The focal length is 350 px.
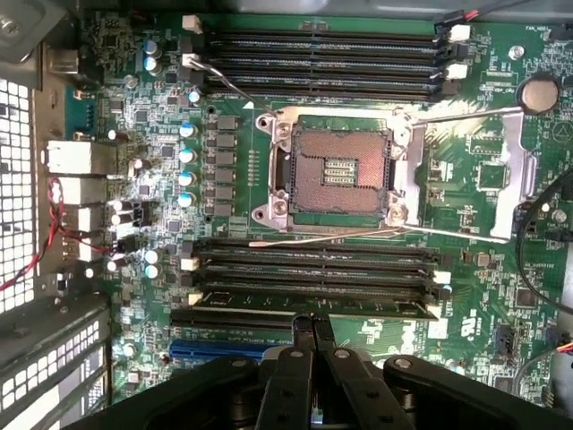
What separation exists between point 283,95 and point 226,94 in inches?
1.37

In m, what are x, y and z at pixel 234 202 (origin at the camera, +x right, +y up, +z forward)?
(-0.032, 0.010, 0.218)

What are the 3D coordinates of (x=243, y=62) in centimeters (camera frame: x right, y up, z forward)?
(-2.5, 9.2, 20.7)

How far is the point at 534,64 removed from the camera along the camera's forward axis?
0.203 meters

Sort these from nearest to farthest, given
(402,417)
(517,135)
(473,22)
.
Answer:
(402,417)
(517,135)
(473,22)

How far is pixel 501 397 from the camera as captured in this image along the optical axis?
83 millimetres

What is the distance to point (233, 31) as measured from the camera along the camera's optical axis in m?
0.205

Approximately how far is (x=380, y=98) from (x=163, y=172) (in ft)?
0.454

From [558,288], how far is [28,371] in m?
0.291

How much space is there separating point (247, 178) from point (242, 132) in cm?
2.8

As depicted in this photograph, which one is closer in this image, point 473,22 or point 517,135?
point 517,135

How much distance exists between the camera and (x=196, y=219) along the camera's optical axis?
220mm

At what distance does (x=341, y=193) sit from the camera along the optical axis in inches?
8.38

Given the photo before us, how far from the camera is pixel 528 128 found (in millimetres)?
206

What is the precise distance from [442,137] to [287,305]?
13.5 centimetres

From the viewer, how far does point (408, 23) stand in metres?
0.201

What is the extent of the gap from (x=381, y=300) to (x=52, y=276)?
19.3cm

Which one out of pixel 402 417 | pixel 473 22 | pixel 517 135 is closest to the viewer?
pixel 402 417

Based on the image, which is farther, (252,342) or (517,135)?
(252,342)

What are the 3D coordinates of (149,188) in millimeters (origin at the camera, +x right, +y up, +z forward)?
(-85, 19, 219)

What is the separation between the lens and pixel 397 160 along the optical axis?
8.13 inches

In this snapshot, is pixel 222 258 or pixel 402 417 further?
pixel 222 258

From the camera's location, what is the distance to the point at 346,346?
8.78 inches
